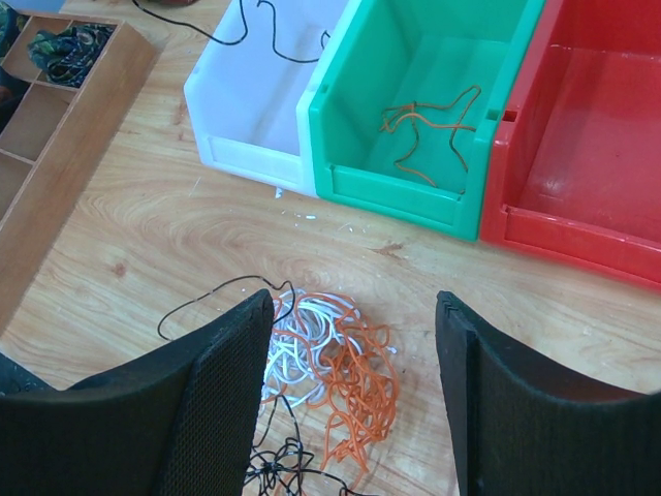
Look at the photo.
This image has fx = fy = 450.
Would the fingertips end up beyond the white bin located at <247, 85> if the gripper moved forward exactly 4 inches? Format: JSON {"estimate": false}
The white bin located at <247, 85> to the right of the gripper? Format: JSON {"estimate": false}
